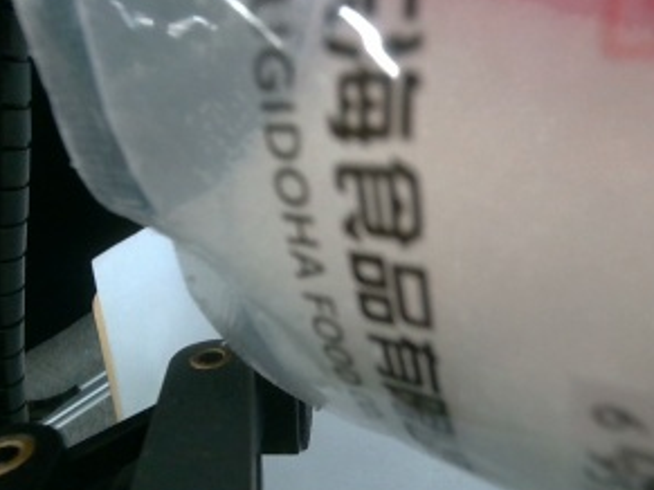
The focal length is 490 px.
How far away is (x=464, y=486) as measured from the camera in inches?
6.58

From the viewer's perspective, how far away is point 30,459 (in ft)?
0.220

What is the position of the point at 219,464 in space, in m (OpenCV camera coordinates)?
(-0.014, 0.029, 0.064)

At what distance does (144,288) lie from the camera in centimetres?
30.9

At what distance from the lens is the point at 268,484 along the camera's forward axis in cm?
19.5

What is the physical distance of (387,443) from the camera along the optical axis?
0.188 metres

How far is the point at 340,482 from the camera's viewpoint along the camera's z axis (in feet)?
0.606

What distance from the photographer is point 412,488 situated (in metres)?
0.173

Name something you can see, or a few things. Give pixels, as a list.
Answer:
- bag [518, 210]

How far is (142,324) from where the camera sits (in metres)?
0.288
